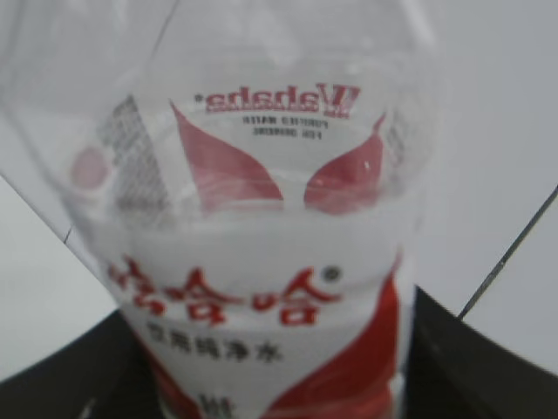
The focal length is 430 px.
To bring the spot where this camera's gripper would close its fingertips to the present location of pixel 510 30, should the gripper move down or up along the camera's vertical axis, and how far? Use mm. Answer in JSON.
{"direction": "up", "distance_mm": 134}

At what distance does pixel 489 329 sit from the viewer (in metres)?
0.295

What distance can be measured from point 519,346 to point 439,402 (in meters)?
0.268

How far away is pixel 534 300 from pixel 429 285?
0.213ft

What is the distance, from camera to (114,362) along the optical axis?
71 mm

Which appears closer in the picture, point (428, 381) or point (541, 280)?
point (428, 381)

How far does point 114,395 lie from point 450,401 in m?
0.050

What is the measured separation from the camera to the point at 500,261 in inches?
11.44

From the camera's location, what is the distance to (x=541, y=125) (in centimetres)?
28.0

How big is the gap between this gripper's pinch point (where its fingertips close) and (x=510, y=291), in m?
0.231

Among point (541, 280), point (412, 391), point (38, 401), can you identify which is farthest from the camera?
point (541, 280)

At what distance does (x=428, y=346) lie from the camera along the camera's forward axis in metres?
0.075

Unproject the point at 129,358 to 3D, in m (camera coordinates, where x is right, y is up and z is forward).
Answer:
(-0.025, -0.028, 0.072)

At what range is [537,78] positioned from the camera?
28.0 centimetres

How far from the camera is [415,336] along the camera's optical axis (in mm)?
80

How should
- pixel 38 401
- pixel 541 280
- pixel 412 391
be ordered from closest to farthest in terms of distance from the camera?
pixel 38 401 < pixel 412 391 < pixel 541 280

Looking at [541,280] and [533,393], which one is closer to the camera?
[533,393]

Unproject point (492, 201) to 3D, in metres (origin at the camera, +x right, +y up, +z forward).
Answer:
(0.143, -0.005, 0.291)

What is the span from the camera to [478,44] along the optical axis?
0.295 metres

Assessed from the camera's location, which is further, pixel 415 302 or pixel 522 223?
pixel 522 223

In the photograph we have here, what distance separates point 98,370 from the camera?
6.8 cm

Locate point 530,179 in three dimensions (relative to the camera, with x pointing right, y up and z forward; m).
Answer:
(0.163, 0.009, 0.282)

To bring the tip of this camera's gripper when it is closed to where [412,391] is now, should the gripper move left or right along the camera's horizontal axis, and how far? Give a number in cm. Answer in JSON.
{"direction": "right", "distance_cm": 2.6}

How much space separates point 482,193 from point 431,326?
9.44 inches

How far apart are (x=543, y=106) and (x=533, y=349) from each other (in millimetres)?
159

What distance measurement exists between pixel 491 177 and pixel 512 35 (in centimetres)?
9.5

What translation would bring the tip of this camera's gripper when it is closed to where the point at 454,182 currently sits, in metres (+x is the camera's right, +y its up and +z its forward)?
(0.123, 0.034, 0.180)
